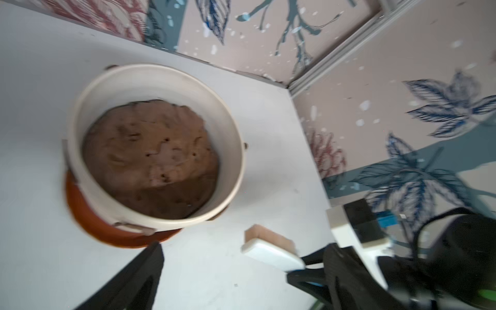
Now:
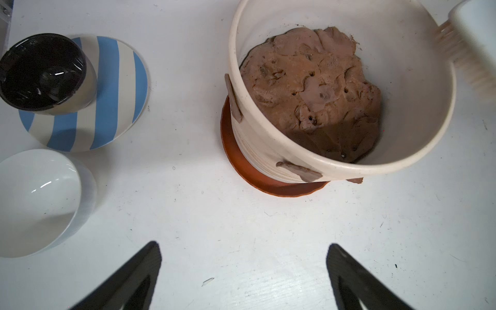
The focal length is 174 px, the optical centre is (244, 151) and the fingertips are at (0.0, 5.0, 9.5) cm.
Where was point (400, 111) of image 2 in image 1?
[225, 173]
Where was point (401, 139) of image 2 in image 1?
[221, 194]
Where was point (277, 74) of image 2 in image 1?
[134, 136]
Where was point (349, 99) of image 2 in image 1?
[196, 161]
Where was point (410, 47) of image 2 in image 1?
[229, 134]
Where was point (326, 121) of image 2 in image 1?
[175, 179]
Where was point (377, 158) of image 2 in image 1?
[206, 208]
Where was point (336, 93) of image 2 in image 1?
[186, 156]
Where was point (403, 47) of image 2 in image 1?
[228, 134]
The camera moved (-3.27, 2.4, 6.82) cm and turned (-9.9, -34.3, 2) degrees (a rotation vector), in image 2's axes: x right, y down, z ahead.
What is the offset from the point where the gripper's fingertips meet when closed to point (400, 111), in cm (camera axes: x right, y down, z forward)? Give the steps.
In image 1: (225, 173)
Lens distortion: small
Without the rotation = (225, 173) rotated by (9.9, 34.3, -2) degrees = (337, 141)
Disparity in x = 337 - 400 = -63 px
Pixels from centre = 337 - 244 = 93 px
Depth = (focal length × move right - pixels from centre × move ahead) / disparity = (174 × (-3.27) - 93 × 6.82) / (-63) = (-568.98 - 634.26) / (-63) = -1203.24 / (-63) = 19.1 cm
Right of the camera ≈ 17.2 cm
Down from the camera ≈ -4.1 cm
Offset = (right, down, depth) - fingertips = (17.2, -4.1, 19.1) - (0.0, 5.0, 9.5) = (17.2, -9.1, 9.6) cm
If I closed now, would that point be between the fingertips? no
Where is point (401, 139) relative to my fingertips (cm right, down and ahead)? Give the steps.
In image 1: (221, 194)
Lens distortion: small
Without the rotation = (221, 194) rotated by (9.9, 34.3, -2) degrees = (332, 164)
Disparity in x = 332 - 401 = -69 px
Pixels from centre = 332 - 244 = 88 px
Depth = (focal length × move right - pixels from centre × move ahead) / disparity = (174 × (-3.27) - 88 × 6.82) / (-69) = (-568.98 - 600.16) / (-69) = -1169.14 / (-69) = 16.9 cm
Right of the camera = (x - centre x) × depth / focal length = (401 - 244) × 16.9 / 174 = 15.2 cm
Down from the camera = (y - centre y) × depth / focal length = (139 - 151) × 16.9 / 174 = -1.2 cm
Offset = (right, down, depth) - fingertips = (15.2, -1.2, 16.9) - (0.0, 5.0, 9.5) = (15.2, -6.2, 7.4) cm
If I closed now, would that point be between the fingertips? no
